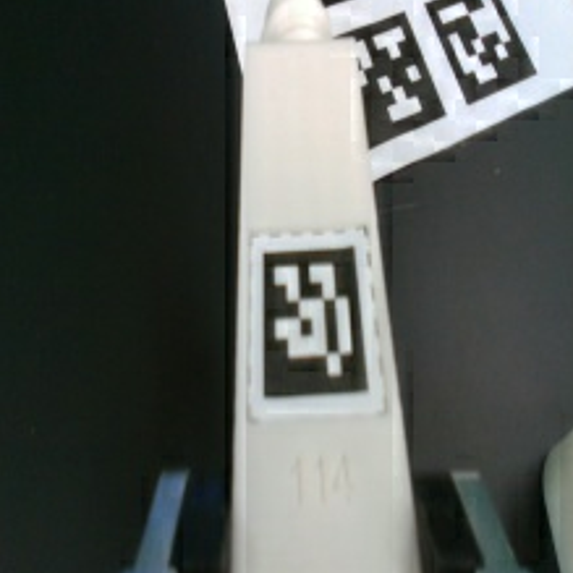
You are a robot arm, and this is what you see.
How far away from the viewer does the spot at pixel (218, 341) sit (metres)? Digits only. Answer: 0.180
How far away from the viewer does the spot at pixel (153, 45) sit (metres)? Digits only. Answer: 0.231
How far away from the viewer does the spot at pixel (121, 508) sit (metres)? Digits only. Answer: 0.158
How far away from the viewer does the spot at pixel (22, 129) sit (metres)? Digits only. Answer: 0.210
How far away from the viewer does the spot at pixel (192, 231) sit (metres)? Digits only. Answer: 0.196
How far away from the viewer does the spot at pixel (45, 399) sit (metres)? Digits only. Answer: 0.170
